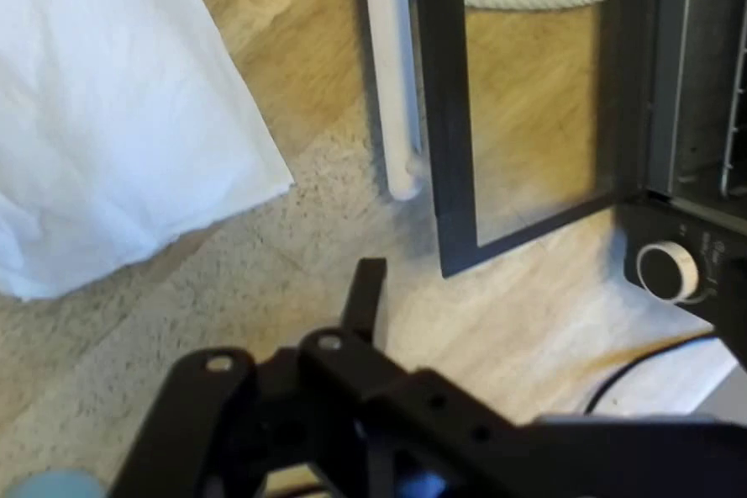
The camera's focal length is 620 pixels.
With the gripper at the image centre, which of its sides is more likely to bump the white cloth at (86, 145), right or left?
left
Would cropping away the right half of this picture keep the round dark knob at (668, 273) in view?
no
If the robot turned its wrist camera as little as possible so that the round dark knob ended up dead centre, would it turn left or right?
right
